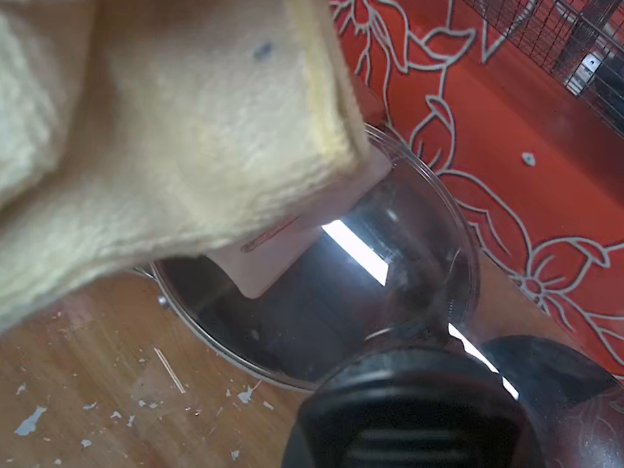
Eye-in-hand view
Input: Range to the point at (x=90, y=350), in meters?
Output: 0.390 meters.
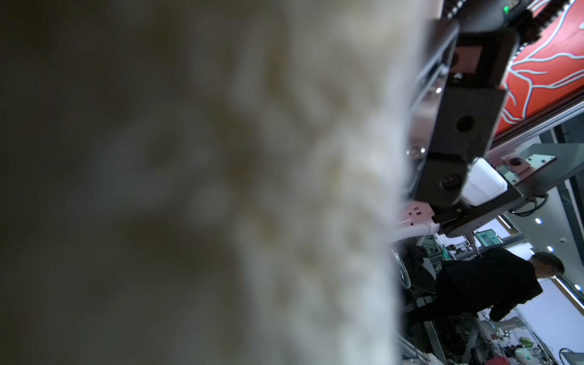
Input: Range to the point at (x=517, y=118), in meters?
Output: 0.485 meters.
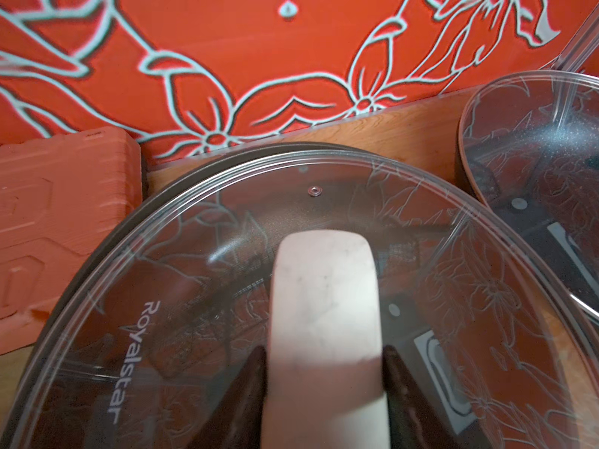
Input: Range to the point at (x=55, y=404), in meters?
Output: 0.136 meters.
